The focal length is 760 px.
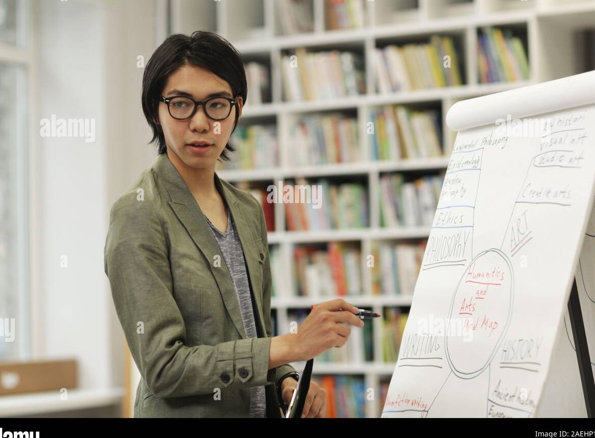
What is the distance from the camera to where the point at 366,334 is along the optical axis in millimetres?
3550

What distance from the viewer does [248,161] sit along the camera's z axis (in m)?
3.82

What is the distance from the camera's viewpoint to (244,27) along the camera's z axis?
3997 mm

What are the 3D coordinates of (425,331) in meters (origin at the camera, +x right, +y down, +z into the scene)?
(0.30, 0.26, 1.77)

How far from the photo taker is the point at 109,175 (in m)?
3.87

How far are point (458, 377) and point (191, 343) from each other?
589 millimetres

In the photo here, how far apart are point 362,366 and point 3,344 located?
183cm

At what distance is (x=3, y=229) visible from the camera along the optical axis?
391cm

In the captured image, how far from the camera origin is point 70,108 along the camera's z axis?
395cm

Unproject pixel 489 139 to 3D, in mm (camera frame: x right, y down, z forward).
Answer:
(469, -193, 1848)

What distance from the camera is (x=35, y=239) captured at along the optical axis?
13.1 ft

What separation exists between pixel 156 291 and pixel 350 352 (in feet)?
7.52

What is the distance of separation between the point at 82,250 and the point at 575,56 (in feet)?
8.58

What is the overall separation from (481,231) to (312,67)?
2117mm

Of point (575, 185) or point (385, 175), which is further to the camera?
point (385, 175)

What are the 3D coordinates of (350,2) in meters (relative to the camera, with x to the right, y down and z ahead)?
(0.25, -1.04, 3.64)

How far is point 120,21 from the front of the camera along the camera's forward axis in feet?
12.9

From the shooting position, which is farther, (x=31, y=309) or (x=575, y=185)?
(x=31, y=309)

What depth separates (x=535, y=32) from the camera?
10.7ft

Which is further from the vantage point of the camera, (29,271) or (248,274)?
(29,271)

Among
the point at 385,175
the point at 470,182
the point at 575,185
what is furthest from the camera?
the point at 385,175

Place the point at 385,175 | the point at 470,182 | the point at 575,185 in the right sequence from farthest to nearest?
the point at 385,175 → the point at 470,182 → the point at 575,185

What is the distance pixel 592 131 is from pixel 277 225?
2279 millimetres
